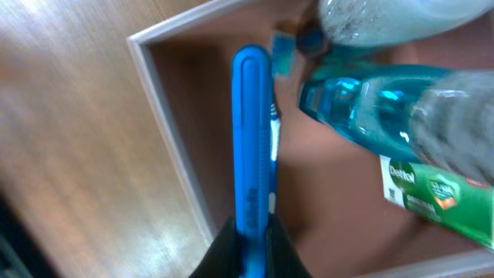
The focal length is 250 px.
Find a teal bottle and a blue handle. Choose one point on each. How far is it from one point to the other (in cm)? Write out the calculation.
Teal bottle: at (363, 103), depth ~ 9.4 cm
Blue handle: at (251, 69), depth ~ 6.2 cm
Gap across the image ~ 4.3 cm
Depth gap = 9.4 - 6.2 = 3.2 cm
Distance = sqrt(gap across the image**2 + depth gap**2) = sqrt(4.3**2 + 3.2**2) = 5.4 cm
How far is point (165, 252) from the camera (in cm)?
27.2
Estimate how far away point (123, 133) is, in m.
0.250
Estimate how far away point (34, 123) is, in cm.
25.6
